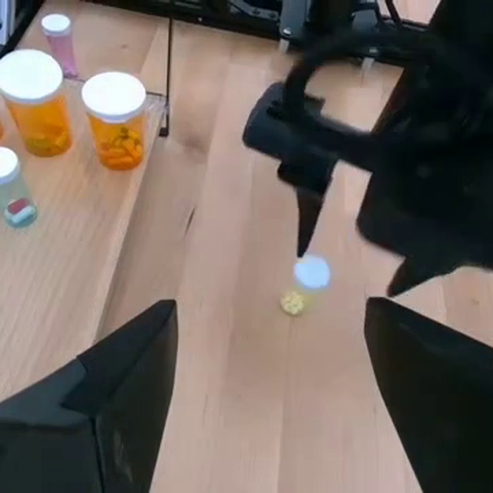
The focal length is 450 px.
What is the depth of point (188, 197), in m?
0.420
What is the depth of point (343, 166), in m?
0.466
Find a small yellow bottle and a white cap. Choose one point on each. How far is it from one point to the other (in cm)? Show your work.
Small yellow bottle: at (312, 267), depth ~ 32.6 cm
White cap: at (115, 93), depth ~ 32.1 cm
Difference in the image plane ~ 19.2 cm
Depth difference = 32.6 - 32.1 = 0.5 cm
Straight-line distance = sqrt(difference in the image plane**2 + depth difference**2) = sqrt(19.2**2 + 0.5**2) = 19.2 cm
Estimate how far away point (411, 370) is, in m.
0.086
